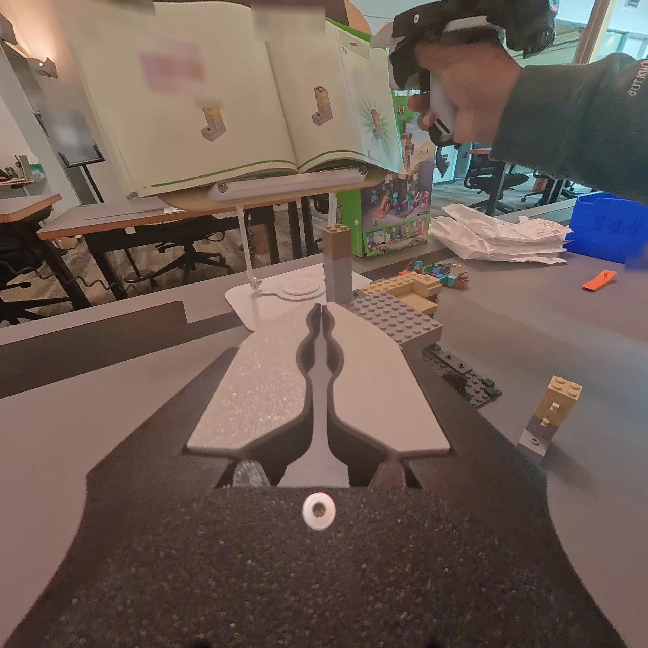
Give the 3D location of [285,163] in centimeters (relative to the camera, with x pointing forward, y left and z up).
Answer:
(32.0, 4.5, 18.9)

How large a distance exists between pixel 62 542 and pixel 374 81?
0.578 m

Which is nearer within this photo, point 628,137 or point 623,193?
point 628,137

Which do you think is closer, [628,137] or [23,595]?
[23,595]

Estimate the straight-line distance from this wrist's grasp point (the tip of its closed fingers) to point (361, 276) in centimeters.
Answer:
36.1

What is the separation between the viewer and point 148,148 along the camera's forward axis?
0.911 feet

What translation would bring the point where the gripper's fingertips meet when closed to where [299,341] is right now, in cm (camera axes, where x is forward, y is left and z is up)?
(-4.6, 0.8, -1.6)

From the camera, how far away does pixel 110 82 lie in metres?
0.266

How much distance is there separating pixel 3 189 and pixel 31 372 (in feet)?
13.358

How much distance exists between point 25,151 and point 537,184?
660.9 centimetres

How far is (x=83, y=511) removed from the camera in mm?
191

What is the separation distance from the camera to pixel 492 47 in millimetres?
252

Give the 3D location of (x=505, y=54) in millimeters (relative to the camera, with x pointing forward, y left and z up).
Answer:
(251, -168, 249)

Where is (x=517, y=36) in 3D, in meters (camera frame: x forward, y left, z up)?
(0.242, -0.173, 0.256)

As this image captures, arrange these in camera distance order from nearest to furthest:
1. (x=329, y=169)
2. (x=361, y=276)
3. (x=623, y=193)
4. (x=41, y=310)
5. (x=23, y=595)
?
(x=23, y=595)
(x=623, y=193)
(x=329, y=169)
(x=361, y=276)
(x=41, y=310)

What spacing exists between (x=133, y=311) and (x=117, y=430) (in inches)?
9.88

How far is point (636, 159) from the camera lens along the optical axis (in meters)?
0.214

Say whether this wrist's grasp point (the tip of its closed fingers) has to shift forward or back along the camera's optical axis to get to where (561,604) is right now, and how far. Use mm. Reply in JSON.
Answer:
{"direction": "back", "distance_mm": 102}

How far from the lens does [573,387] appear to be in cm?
18.2

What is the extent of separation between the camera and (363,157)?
1.135 ft

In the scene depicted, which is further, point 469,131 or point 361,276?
point 361,276

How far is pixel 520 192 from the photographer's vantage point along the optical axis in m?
4.313

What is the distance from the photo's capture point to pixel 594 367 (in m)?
0.275

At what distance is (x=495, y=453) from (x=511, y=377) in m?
0.255

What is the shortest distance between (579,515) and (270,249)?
2039 mm

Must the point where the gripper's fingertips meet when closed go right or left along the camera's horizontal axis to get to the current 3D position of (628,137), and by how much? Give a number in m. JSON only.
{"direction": "right", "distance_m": 0.238}

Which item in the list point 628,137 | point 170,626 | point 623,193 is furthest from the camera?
point 623,193
